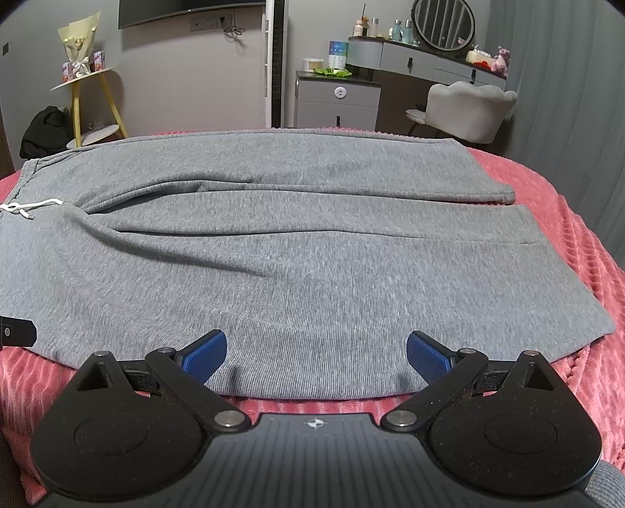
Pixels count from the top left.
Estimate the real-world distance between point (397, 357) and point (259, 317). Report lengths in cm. 10.3 centimetres or so.
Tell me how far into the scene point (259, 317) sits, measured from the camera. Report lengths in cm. 20.9 centimetres, roughly.
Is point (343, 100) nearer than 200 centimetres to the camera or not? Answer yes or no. Yes
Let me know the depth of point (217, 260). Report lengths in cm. Around 23.7 centimetres.
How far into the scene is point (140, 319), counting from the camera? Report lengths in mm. That's 197 millimetres.
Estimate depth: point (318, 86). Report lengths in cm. The camera is 118.6 centimetres from point (318, 86).
